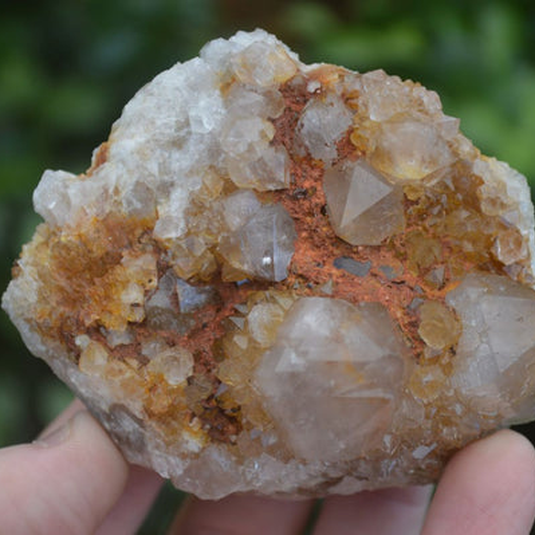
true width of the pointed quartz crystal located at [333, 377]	0.028 m.
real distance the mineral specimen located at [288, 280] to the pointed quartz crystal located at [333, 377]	0.023 m.
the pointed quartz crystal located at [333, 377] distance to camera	0.236 m.
